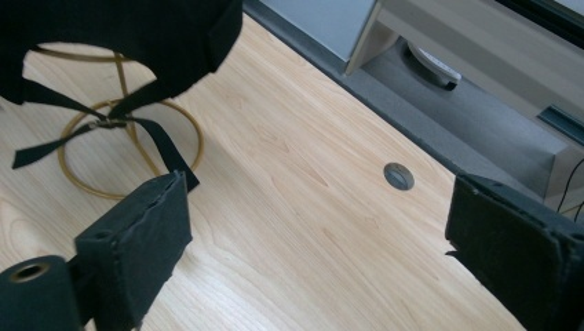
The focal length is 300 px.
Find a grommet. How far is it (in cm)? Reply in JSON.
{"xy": [398, 174], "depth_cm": 44.9}
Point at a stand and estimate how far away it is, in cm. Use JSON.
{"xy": [128, 146], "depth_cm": 36.1}
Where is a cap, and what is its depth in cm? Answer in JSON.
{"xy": [117, 33], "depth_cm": 18.3}
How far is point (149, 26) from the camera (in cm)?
18.7
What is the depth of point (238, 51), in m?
0.522
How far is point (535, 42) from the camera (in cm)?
107.8
